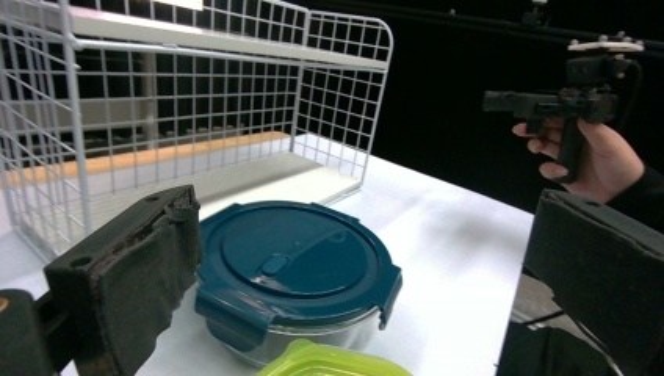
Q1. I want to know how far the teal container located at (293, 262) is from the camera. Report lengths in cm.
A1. 23.7 cm

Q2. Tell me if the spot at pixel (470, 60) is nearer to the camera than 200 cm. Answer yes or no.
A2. yes

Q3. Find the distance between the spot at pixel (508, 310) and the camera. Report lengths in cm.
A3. 33.7 cm

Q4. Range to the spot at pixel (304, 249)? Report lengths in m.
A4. 0.254 m

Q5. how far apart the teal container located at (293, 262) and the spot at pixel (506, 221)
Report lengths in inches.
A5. 16.9 in

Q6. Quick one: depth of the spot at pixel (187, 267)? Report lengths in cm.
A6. 8.4 cm

